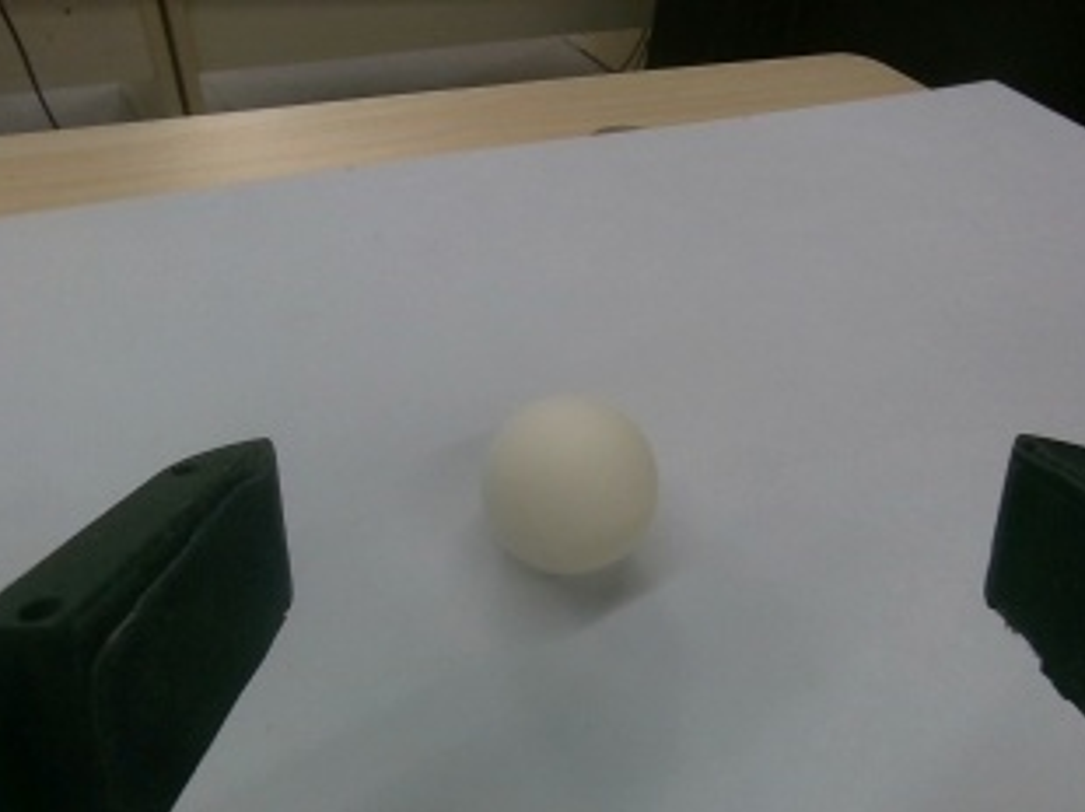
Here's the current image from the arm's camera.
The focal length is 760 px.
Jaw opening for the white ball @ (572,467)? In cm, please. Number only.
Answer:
3.7
